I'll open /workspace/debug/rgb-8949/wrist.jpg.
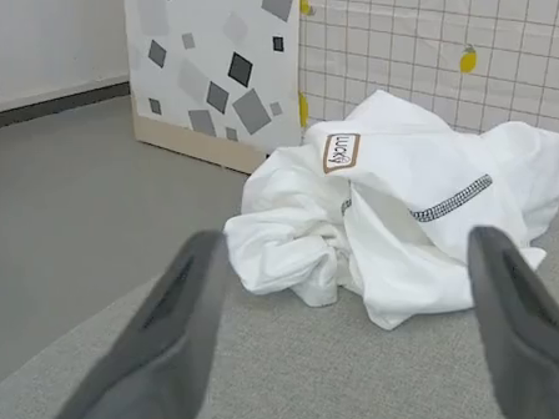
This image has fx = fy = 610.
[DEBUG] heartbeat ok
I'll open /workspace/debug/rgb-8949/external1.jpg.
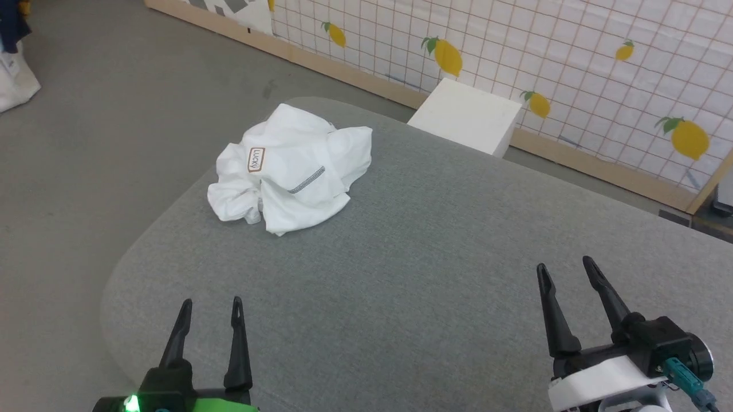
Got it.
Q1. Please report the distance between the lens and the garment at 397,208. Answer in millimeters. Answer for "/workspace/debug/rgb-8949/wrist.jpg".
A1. Approximately 371 mm.

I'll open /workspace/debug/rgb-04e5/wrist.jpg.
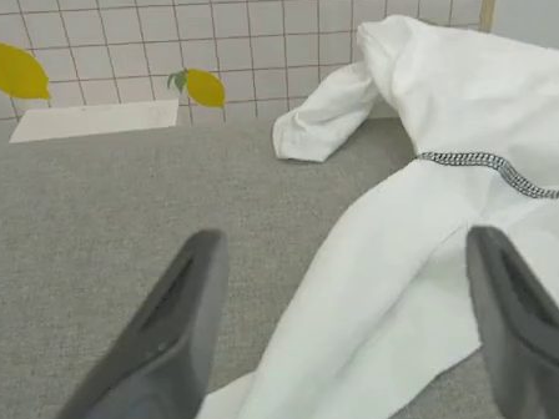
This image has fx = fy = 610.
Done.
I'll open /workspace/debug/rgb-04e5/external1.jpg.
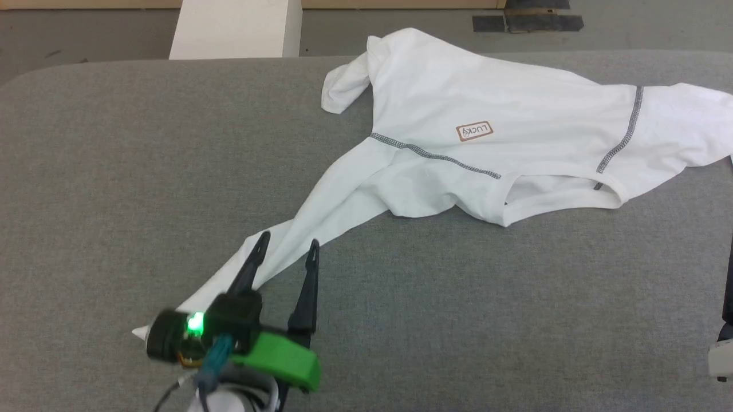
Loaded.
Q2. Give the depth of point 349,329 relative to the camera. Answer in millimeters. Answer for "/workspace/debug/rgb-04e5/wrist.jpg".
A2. Approximately 221 mm.

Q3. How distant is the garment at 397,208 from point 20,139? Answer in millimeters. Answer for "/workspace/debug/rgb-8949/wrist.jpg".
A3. Approximately 1613 mm.

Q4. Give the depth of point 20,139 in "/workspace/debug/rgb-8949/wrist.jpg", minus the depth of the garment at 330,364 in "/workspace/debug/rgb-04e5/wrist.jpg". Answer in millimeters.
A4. 1545 mm.

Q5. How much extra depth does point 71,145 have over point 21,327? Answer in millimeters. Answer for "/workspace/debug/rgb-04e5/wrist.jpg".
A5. Approximately 141 mm.

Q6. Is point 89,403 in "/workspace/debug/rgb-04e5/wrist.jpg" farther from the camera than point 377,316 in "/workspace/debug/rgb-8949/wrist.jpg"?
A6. No.

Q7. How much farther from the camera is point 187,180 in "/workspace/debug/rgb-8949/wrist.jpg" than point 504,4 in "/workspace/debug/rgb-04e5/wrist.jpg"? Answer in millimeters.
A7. 451 mm.

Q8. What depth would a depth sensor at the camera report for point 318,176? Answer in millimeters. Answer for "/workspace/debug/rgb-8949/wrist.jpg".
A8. Approximately 403 mm.

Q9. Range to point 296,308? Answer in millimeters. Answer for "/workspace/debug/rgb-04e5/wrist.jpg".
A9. Approximately 222 mm.

